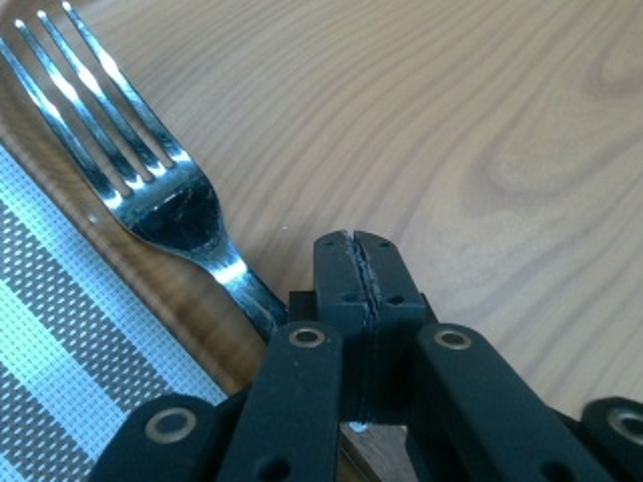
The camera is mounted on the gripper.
- Between the smooth wood-grain tray at (511, 129) and point (175, 141), what's closest to the camera? Tell me briefly.
- Should be point (175, 141).
- Between point (109, 272) and point (422, 25), what's closest to the camera? Tell me briefly.
- Should be point (109, 272).
- Between point (21, 119) and point (398, 298), what's closest to the camera? Tell me briefly.
- Should be point (398, 298).
- Between point (308, 231) and point (338, 380), what's closest to the camera? Tell me briefly.
- Should be point (338, 380).
- How far is the smooth wood-grain tray at (511, 129) located from point (398, 298)? Roughly is fine. Tell me briefly.
- Roughly 0.10 meters in a straight line.
